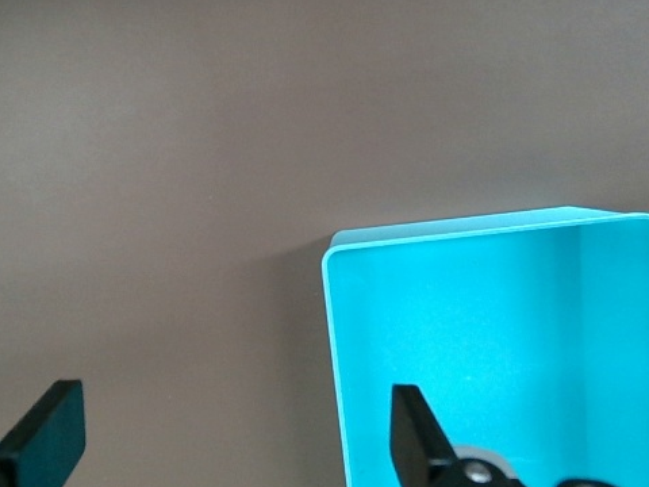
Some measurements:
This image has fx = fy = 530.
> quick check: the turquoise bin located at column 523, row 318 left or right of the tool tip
right
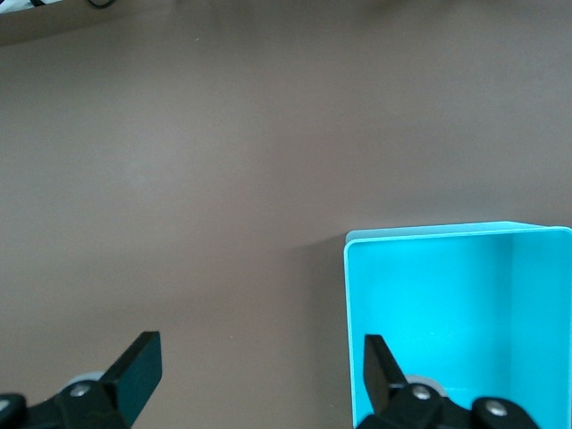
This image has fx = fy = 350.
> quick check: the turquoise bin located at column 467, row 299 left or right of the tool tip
right
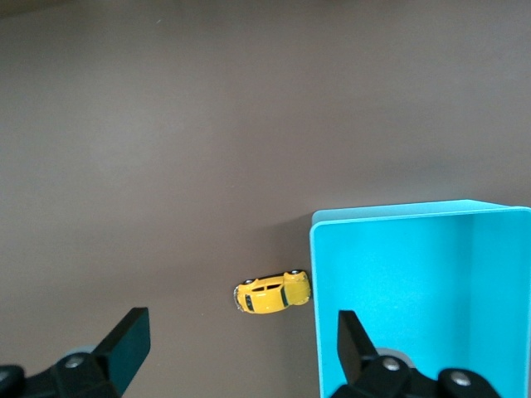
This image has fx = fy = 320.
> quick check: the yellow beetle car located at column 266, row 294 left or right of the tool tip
right
